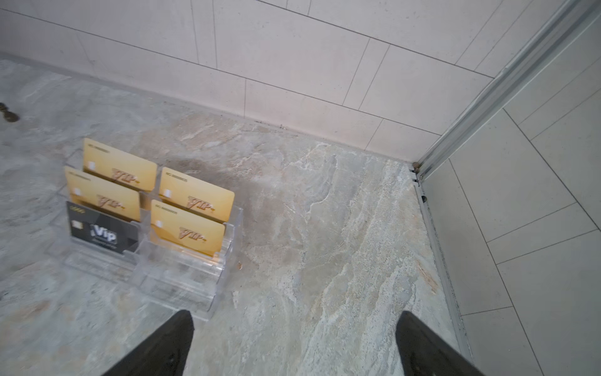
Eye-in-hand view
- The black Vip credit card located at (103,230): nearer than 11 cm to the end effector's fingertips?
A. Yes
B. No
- B.
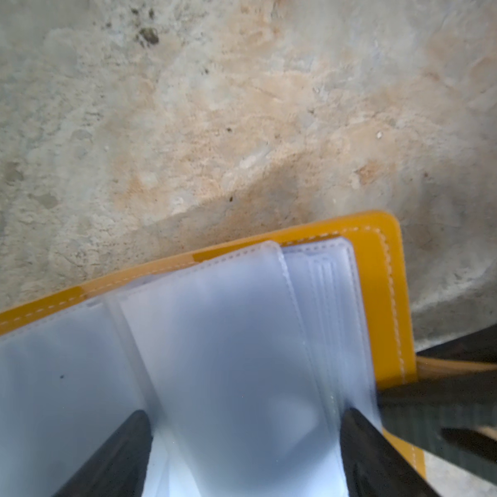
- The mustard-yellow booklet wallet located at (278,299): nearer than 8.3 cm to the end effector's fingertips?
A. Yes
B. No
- A.
